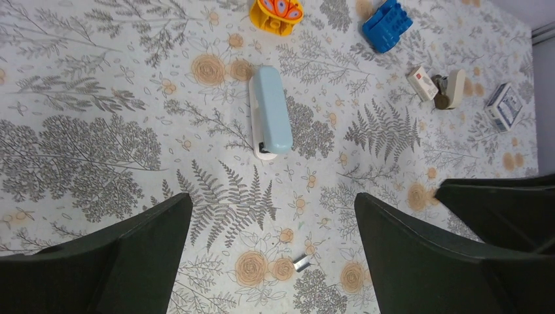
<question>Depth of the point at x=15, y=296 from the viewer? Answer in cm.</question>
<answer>It's 5.2 cm away.</answer>
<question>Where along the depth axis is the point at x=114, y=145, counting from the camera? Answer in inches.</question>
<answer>Roughly 11.2 in from the viewpoint.</answer>
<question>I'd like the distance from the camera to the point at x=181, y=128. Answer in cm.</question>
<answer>Looks like 31.3 cm.</answer>
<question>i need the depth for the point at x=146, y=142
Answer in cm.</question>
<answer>The camera is 29.6 cm from the point at x=146, y=142.</answer>
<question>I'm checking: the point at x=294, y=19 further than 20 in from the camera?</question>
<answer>No.</answer>
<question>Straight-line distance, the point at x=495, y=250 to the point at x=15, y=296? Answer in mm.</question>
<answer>Best guess: 109 mm.</answer>
